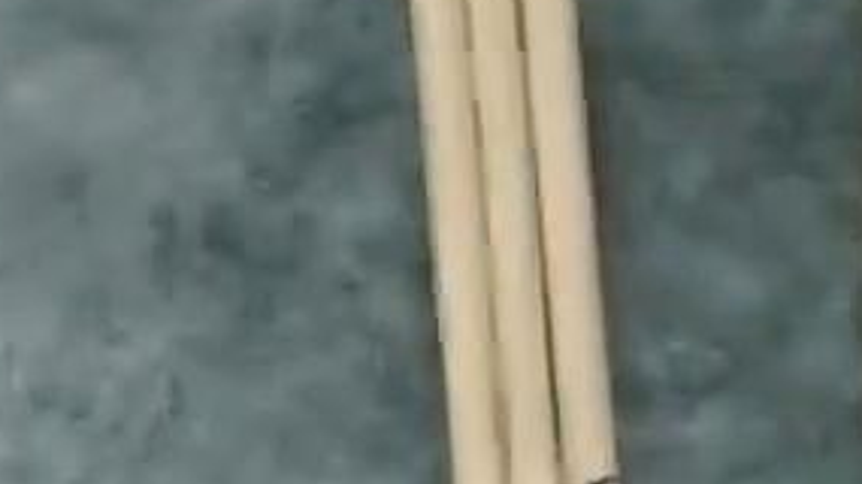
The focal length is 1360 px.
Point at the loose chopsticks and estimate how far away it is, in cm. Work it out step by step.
Location: (500, 219)
Opposite edges: (435, 250), (594, 237)
Apparent span = √((594 - 435)² + (250 - 237)²) = 160 px
Physical span ≈ 1.7 cm
Depth = focal length · physical span / apparent span = 1360 · 1.7 / 160 = 14.4 cm
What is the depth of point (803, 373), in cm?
15.2
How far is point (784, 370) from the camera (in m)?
0.153
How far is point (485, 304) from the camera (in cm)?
15.3
